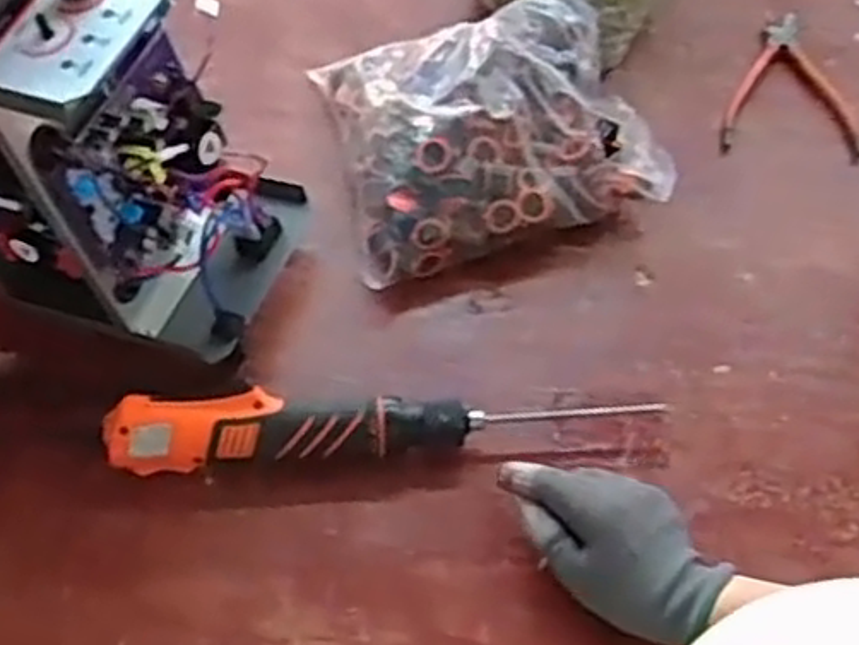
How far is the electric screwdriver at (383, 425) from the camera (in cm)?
70.2
